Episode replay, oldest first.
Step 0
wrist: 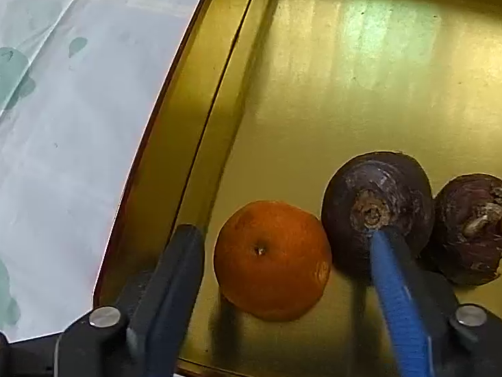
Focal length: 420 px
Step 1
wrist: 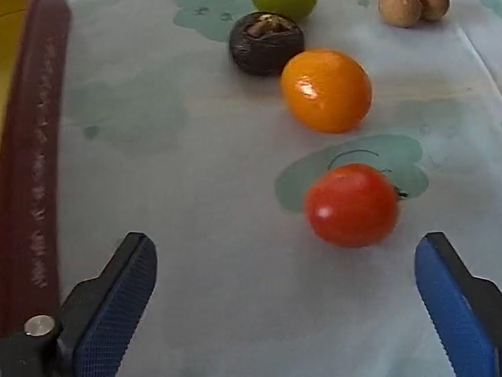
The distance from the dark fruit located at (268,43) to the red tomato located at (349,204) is 8.7 centimeters.
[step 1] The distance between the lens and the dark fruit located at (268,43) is 19.0 centimeters.
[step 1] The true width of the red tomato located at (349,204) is 3.1 centimeters.
